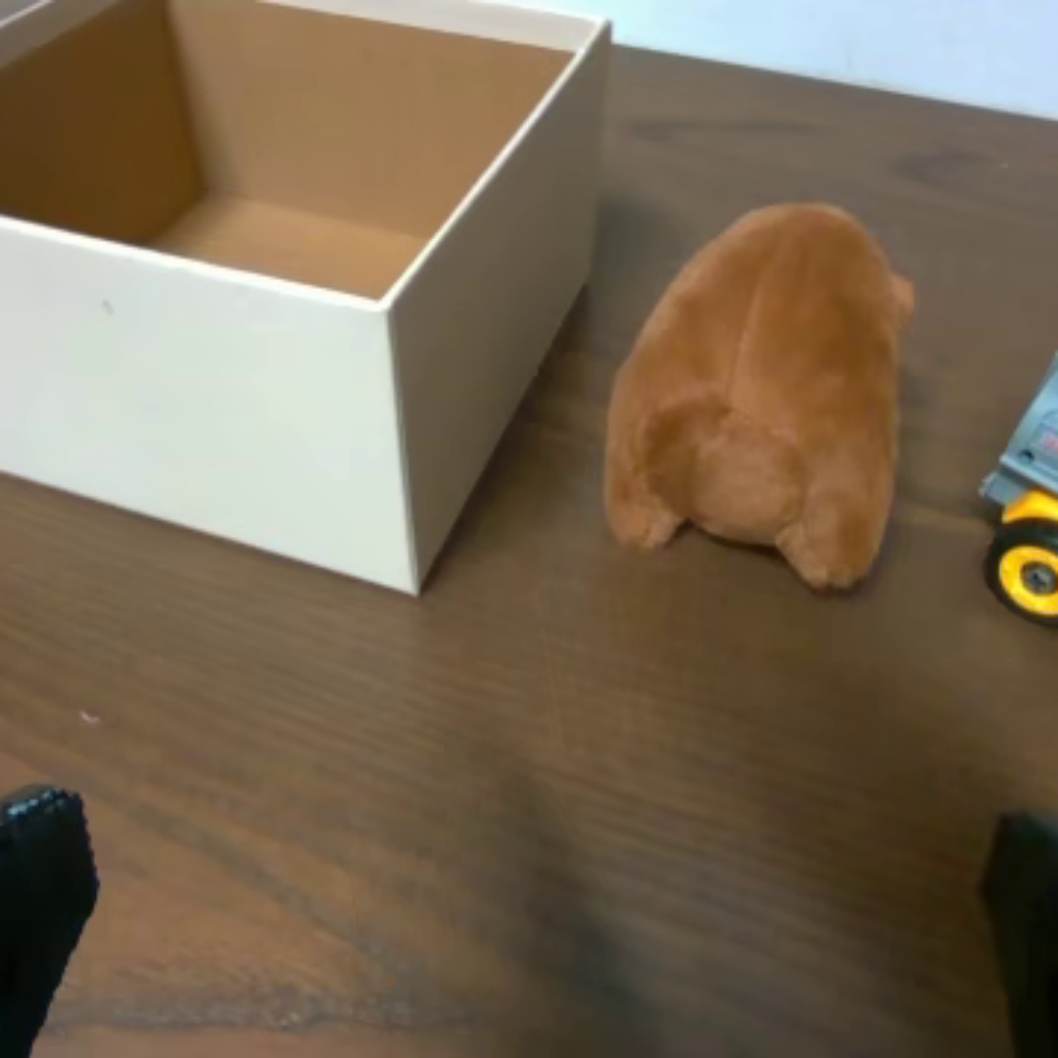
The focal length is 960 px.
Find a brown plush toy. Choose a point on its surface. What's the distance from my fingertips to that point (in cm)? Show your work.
Where the fingertips would meet: at (527, 874), depth ≈ 9.5 cm
Brown plush toy: at (750, 454), depth ≈ 25.7 cm
Ahead = object depth - fingertip depth = 25.7 - 9.5 = 16.2 cm
Right of the fingertips ≈ 6.0 cm
Down from the fingertips ≈ -5.4 cm
Straight-line distance = √(ahead² + right² + down²) = √(16.2² + 6.0² + (-5.4)²) = 18.1 cm
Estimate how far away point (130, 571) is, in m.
0.29
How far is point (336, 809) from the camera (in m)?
0.24
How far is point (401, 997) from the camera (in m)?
0.21
